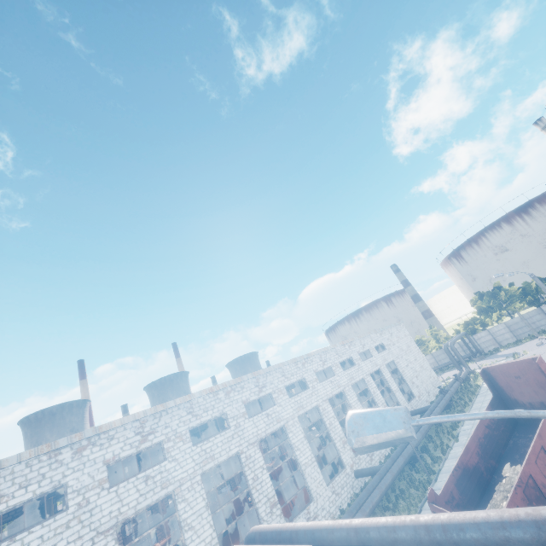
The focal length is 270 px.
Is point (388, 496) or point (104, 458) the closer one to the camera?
point (104, 458)

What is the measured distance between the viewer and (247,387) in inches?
837

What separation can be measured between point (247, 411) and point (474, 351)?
4576 centimetres

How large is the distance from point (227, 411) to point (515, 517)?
17.2 meters

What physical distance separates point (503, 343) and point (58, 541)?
65.0 metres

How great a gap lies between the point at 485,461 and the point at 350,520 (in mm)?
8929

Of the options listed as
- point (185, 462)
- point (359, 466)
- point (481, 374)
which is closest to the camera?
point (481, 374)

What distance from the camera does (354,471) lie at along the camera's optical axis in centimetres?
2272

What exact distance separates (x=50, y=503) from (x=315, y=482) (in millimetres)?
16054

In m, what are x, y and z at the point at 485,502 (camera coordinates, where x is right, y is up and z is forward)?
(8.49, -9.21, 10.94)

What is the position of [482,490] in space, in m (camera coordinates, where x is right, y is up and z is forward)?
(8.65, -9.01, 11.28)

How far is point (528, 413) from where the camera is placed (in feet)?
9.81

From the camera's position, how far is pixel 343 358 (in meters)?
30.8

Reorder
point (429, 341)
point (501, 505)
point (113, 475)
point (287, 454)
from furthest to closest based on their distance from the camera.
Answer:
point (429, 341)
point (287, 454)
point (113, 475)
point (501, 505)

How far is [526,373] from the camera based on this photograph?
11.7 m

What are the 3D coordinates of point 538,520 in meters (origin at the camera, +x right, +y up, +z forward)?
(4.30, -4.01, 4.42)

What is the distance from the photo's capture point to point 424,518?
569 cm

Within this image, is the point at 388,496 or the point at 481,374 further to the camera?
the point at 388,496

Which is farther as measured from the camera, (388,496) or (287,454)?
(287,454)

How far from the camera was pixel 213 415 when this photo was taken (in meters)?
18.4

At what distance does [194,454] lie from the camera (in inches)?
646

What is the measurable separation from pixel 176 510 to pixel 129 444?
167 inches

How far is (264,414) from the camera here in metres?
20.8
